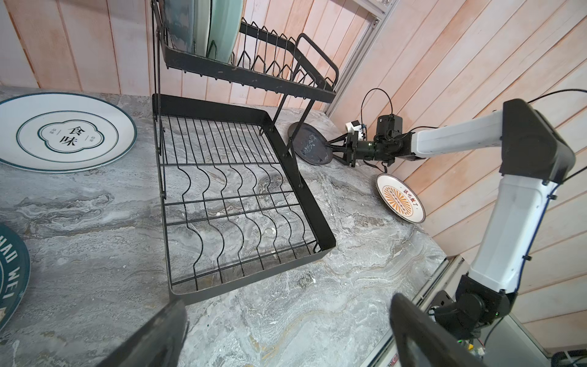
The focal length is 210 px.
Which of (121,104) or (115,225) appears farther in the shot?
(121,104)

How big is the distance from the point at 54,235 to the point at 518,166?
2.376 feet

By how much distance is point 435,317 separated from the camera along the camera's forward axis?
443mm

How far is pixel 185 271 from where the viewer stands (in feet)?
1.07

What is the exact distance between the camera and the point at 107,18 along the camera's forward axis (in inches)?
16.61

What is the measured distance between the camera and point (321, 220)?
430 millimetres

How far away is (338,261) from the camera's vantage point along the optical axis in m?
0.46

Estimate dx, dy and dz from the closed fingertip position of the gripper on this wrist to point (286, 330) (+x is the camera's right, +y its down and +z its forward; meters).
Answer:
(-0.001, 0.162, 0.240)

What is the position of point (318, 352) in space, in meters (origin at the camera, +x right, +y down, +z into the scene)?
(0.051, 0.247, 0.334)

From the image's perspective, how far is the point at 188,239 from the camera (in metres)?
0.36

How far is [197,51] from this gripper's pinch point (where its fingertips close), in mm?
269

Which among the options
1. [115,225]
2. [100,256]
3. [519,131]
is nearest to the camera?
[100,256]

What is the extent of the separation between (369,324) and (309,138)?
527mm

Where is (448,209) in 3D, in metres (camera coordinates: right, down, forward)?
(0.542, 0.061, 0.692)

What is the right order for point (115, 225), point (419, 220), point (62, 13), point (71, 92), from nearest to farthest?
point (115, 225) < point (62, 13) < point (71, 92) < point (419, 220)

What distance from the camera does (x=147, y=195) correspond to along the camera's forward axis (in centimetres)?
37.6

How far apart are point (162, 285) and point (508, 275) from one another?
576 millimetres

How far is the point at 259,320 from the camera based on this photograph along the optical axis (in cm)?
32.8

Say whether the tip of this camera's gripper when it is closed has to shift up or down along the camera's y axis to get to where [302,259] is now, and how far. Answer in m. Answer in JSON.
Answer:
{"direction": "down", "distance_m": 0.064}

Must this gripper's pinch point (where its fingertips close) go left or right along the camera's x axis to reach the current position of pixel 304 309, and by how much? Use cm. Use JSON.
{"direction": "right", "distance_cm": 3.1}

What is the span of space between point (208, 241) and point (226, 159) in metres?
0.21

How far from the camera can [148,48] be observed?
48.9cm

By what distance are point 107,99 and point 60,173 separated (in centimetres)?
22.6

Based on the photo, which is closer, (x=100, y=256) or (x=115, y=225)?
(x=100, y=256)

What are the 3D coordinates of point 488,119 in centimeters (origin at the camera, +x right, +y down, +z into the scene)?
(39.1, -12.7, 40.0)

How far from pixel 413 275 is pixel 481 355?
18.1cm

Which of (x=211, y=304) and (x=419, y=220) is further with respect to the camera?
(x=419, y=220)
